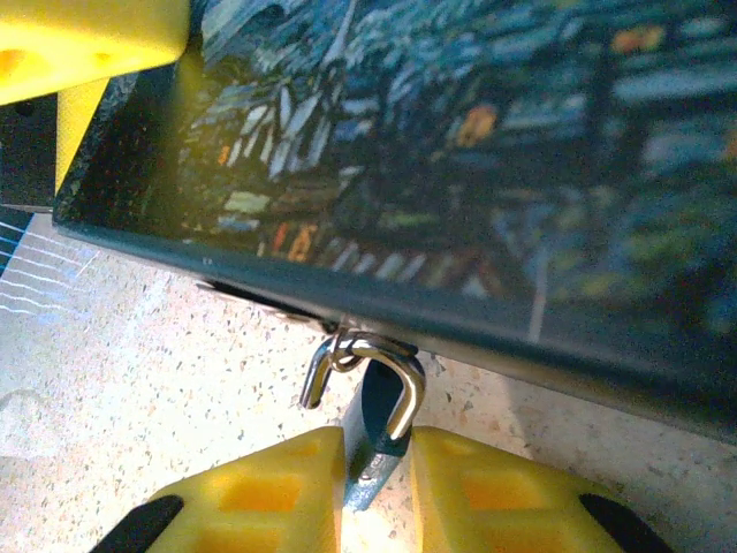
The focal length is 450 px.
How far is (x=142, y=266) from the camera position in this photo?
10.22 inches

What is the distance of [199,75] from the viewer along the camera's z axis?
0.253ft

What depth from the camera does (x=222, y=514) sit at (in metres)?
0.06

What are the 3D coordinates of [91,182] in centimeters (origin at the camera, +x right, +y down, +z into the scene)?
(-6.0, -2.1, 9.6)

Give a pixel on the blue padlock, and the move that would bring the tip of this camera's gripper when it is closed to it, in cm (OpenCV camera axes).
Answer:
(377, 413), offset (0.0, -0.7, 0.0)

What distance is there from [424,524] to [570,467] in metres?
0.03

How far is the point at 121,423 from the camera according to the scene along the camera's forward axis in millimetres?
212

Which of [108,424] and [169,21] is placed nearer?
[169,21]

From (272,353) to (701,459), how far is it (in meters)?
0.12

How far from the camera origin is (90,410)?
0.24 metres

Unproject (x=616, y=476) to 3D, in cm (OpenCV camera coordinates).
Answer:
(4.5, 3.6, 8.2)

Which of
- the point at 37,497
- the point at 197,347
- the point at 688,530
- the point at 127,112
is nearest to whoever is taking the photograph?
the point at 688,530

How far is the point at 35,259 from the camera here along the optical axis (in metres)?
0.45

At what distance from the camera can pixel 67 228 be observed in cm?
9.9

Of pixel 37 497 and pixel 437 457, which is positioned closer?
pixel 437 457

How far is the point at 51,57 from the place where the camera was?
0.07 m

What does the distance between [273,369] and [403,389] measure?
3.03 inches

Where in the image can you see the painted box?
(461, 151)

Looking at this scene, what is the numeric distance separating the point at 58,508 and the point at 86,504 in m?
0.03
